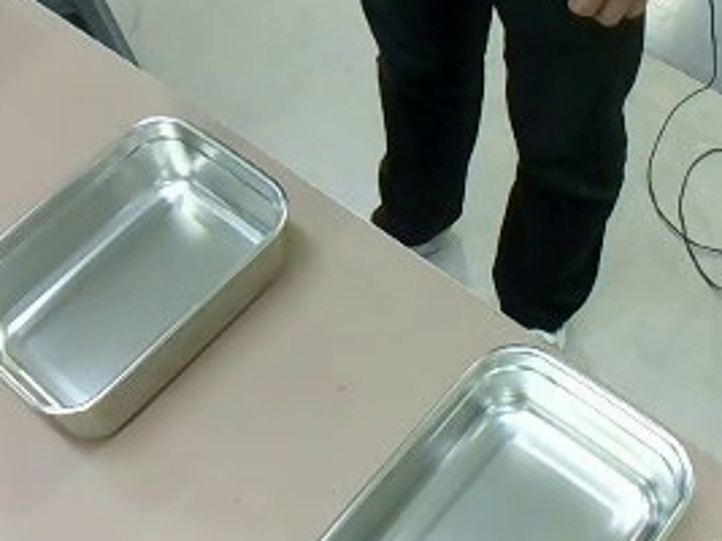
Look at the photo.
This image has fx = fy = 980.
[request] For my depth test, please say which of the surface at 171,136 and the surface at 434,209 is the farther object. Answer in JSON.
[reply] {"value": "surface at 434,209"}
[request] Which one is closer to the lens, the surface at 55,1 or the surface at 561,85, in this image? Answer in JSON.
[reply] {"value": "surface at 561,85"}
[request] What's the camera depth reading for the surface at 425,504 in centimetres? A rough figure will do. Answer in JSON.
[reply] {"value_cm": 49}
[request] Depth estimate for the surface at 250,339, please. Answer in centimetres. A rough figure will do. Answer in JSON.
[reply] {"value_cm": 56}
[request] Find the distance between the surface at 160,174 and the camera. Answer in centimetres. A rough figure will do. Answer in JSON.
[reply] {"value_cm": 60}
